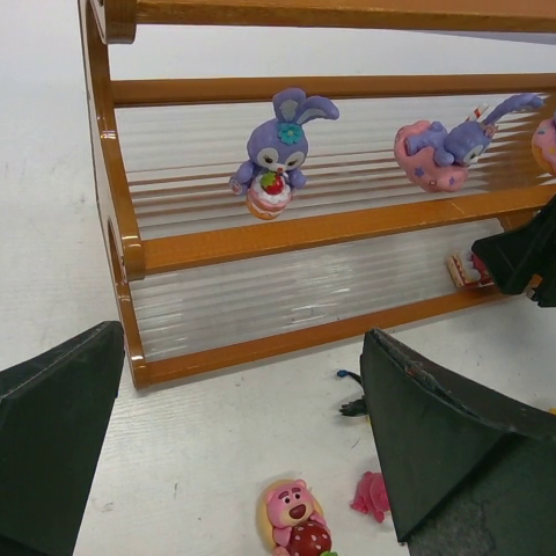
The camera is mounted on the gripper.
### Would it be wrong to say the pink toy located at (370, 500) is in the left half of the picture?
yes

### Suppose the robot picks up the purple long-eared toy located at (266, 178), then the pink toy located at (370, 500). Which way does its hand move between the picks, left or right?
right

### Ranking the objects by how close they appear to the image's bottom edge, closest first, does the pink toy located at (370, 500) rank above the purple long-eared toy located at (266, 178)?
yes

